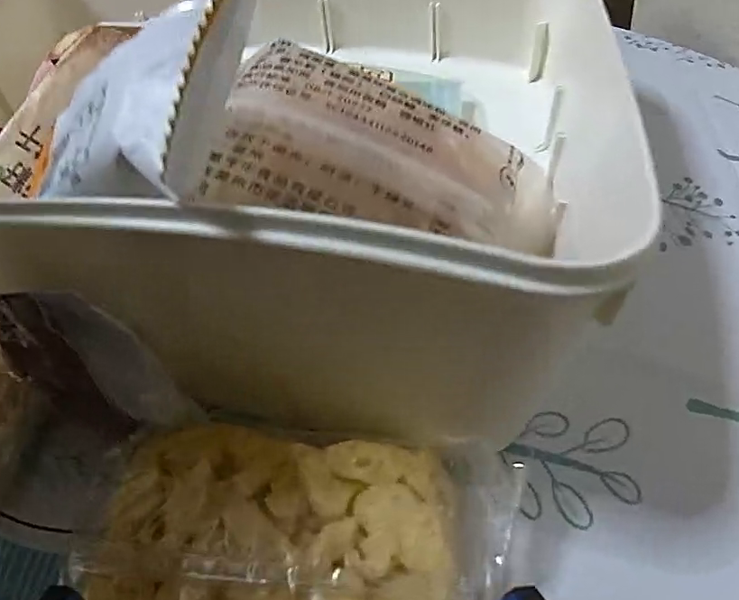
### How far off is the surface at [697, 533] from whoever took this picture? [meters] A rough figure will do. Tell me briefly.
Looking through the camera, the surface at [697, 533] is about 0.13 m away.

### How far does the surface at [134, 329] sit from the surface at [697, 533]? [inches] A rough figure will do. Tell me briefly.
The 3D distance between the surface at [697, 533] and the surface at [134, 329] comes to 6 in.

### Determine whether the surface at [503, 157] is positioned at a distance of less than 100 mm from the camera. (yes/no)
no

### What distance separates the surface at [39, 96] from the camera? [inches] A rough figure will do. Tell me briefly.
The distance between the lens and the surface at [39, 96] is 6 in.

